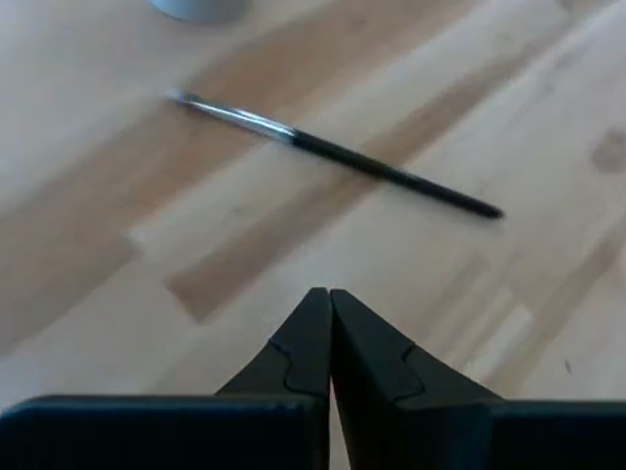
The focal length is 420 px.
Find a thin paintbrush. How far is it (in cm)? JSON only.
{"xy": [278, 131], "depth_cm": 18.0}
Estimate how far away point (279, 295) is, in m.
0.162
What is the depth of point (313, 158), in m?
0.182
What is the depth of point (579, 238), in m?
0.206
